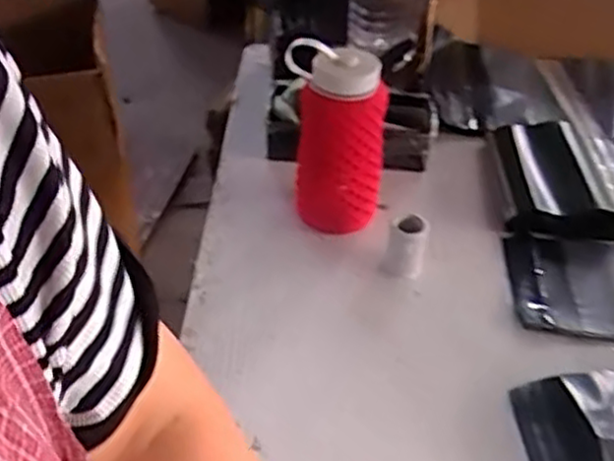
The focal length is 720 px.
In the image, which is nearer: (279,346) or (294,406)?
(294,406)

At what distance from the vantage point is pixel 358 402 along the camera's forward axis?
674mm

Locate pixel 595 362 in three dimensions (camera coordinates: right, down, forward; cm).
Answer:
(28.6, 13.0, 70.9)

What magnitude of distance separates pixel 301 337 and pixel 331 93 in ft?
0.853

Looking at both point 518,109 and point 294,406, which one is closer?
point 294,406

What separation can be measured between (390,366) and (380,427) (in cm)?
7.8

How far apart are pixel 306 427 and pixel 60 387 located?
379 mm

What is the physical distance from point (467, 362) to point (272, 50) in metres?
0.646

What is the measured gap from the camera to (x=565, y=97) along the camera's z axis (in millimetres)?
1155

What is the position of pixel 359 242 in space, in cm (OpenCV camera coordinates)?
(6.4, 1.5, 86.8)

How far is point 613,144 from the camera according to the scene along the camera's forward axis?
995mm

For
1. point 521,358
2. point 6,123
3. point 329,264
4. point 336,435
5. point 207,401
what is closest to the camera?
point 6,123

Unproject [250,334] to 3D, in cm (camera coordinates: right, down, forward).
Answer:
(-5.8, 10.7, 74.1)

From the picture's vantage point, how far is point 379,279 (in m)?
0.818

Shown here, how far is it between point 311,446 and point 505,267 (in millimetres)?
336

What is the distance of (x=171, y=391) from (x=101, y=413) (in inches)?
2.14

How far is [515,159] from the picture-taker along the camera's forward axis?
3.207ft

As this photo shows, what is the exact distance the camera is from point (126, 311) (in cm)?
33.6

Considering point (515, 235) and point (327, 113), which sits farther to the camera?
point (515, 235)

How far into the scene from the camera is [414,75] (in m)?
1.147

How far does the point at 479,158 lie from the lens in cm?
100.4

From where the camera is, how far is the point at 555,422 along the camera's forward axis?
0.647 m

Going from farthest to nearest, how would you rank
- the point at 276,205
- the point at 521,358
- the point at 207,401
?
the point at 276,205, the point at 521,358, the point at 207,401
